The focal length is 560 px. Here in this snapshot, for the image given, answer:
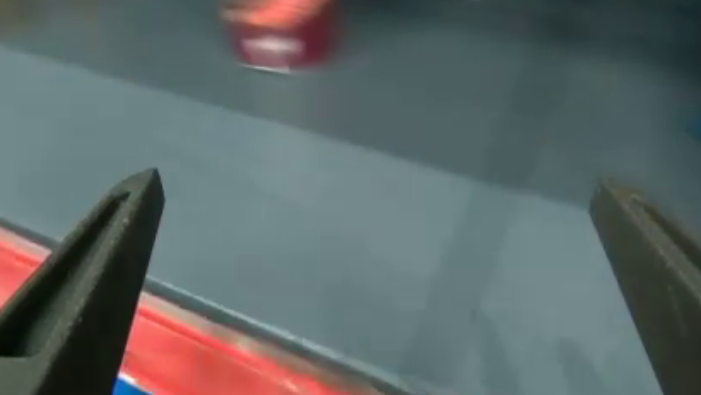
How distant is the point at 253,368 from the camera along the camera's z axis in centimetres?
24.3

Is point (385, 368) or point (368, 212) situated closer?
point (385, 368)

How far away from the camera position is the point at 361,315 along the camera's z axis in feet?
0.75

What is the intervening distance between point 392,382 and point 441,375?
0.063ft

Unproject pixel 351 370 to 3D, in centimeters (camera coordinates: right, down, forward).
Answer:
(0.0, 6.9, 22.0)

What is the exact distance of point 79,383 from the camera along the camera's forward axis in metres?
0.08

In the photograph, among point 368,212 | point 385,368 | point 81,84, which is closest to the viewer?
point 385,368

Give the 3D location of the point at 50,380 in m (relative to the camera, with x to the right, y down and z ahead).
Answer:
(-0.039, 0.024, 0.071)

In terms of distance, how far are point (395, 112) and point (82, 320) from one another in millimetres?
269

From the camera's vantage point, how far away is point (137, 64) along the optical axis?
0.37 metres

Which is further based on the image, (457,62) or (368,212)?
(457,62)

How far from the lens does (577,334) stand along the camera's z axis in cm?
22.4

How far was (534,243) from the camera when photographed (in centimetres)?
25.9

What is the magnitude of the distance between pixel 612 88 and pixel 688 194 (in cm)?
9.3

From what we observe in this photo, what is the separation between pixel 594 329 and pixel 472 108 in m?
0.16

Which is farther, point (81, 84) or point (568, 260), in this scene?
point (81, 84)

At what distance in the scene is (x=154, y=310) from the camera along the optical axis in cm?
25.4

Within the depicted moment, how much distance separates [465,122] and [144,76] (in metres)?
0.21

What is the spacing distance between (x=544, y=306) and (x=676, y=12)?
27.3 cm

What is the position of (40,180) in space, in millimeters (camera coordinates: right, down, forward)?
(-169, -9, 297)

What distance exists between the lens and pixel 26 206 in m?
0.28

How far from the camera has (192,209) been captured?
10.83 inches

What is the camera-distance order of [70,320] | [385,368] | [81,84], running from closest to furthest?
[70,320] → [385,368] → [81,84]
